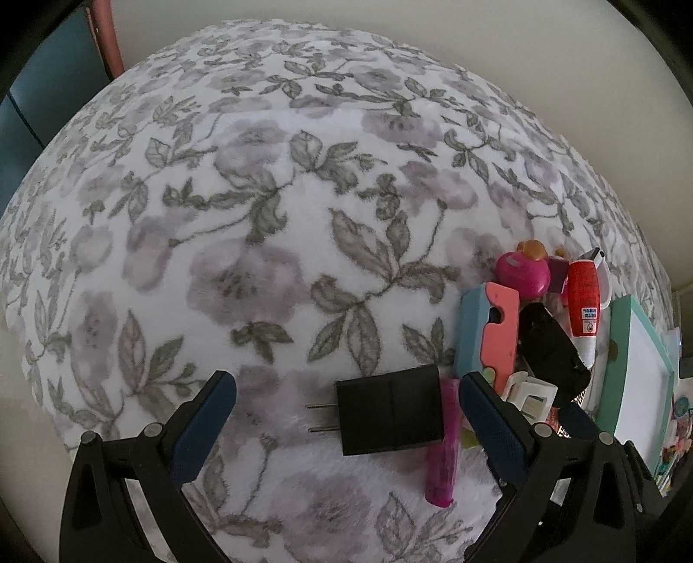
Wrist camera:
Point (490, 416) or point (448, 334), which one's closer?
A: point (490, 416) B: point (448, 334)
A
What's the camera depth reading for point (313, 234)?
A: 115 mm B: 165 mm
B
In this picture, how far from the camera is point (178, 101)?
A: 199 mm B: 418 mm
A
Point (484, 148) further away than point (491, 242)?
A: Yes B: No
A
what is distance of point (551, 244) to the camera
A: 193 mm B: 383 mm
A
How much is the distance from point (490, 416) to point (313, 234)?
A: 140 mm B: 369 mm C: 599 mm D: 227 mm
A
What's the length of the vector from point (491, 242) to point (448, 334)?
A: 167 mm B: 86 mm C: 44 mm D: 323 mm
B
